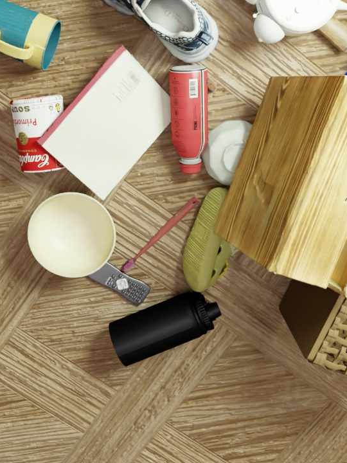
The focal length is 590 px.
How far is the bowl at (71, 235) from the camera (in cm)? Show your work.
Endpoints: (26, 235), (116, 235)
Actual size ≈ 15.7 cm
Apparent size = 116 − 26 = 90 px
Distance from the camera = focal length × actual size / apparent size = 590 × 15.7 / 90 = 102.9 cm
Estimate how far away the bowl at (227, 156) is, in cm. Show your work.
Endpoints: (241, 119), (217, 181)
Actual size ≈ 11.4 cm
Apparent size = √((241 − 217)² + (181 − 119)²) = 66 px
Distance from the camera = focal length × actual size / apparent size = 590 × 11.4 / 66 = 101.9 cm
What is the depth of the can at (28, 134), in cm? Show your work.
Endpoints: (37, 96), (37, 172)
Actual size ≈ 12.7 cm
Apparent size = 172 − 96 = 76 px
Distance from the camera = focal length × actual size / apparent size = 590 × 12.7 / 76 = 98.6 cm
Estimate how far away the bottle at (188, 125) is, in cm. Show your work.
Endpoints: (188, 64), (188, 173)
Actual size ≈ 18.3 cm
Apparent size = 173 − 64 = 109 px
Distance from the camera = focal length × actual size / apparent size = 590 × 18.3 / 109 = 99.1 cm
